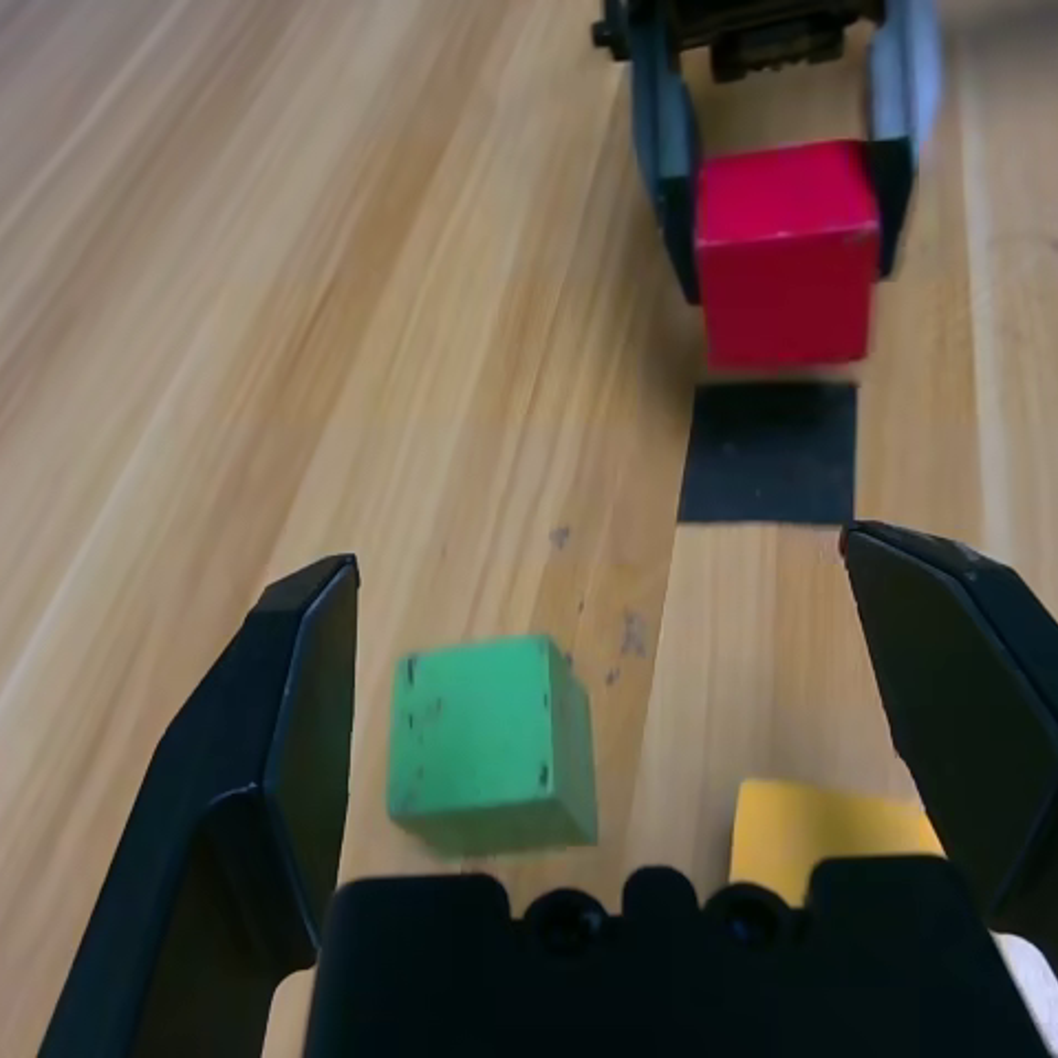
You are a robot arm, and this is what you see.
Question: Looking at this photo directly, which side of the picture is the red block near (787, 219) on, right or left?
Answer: right

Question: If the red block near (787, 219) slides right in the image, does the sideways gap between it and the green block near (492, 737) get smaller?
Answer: no

